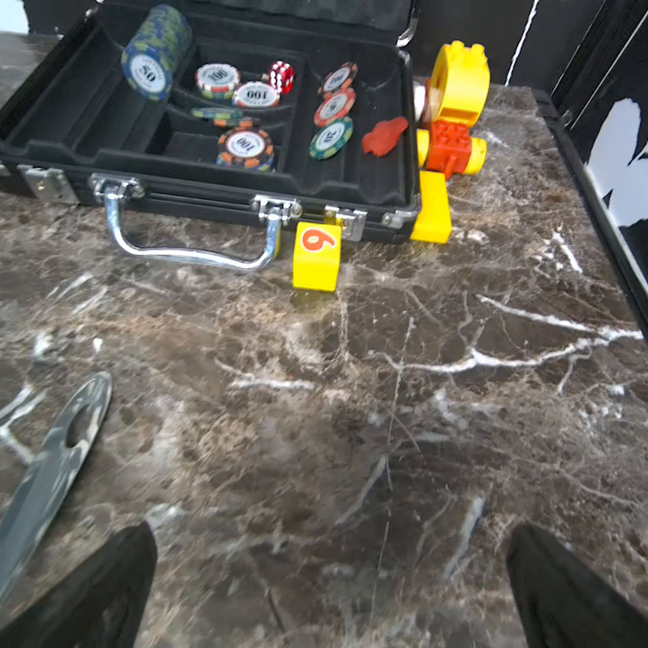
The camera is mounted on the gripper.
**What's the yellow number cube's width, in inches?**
1.1 in.

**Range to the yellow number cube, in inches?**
8.4 in.

